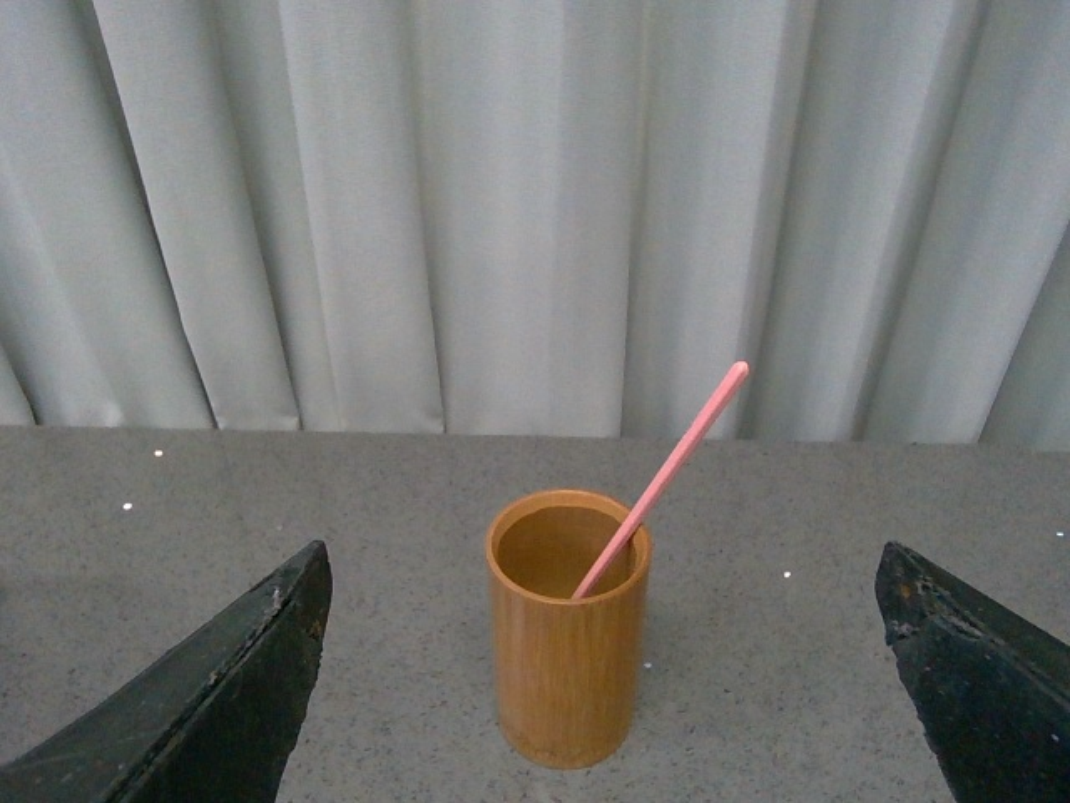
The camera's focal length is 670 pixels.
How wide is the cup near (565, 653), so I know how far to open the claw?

~7.3 centimeters

